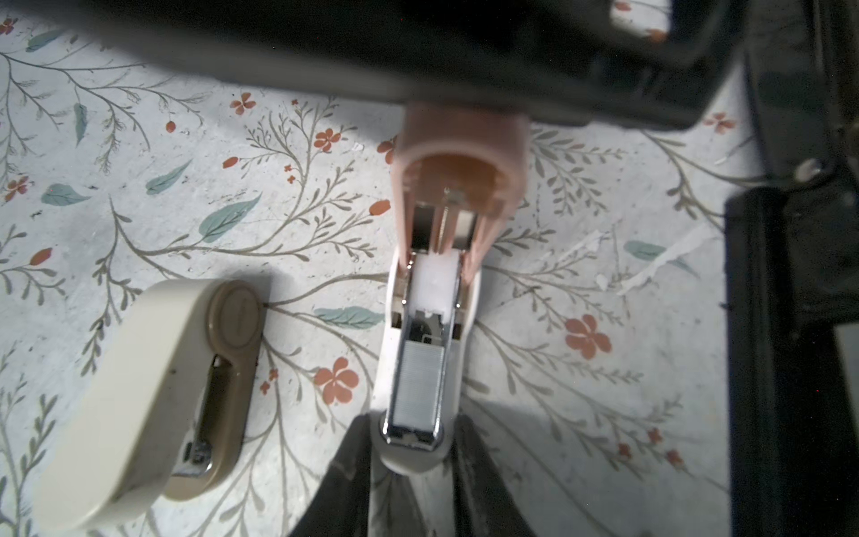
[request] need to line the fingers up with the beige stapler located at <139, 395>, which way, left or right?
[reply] left
